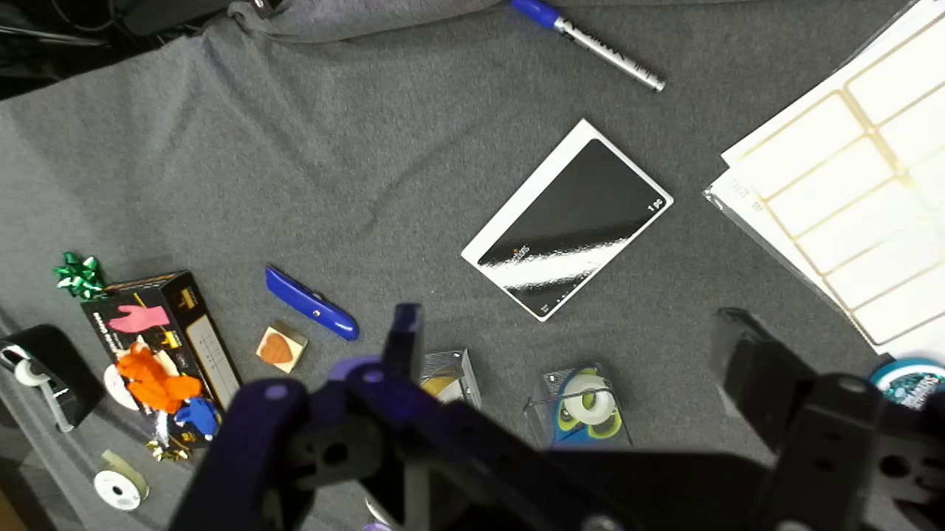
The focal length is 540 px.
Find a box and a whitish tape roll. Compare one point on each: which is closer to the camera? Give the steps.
Box: pixel (152, 312), depth: about 69.4 cm
Whitish tape roll: pixel (592, 415), depth: about 60.5 cm
Comparison: 60.5 < 69.4
Answer: whitish tape roll
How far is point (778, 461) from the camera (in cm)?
8.6
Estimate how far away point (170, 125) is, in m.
0.63
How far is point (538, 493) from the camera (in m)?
0.07
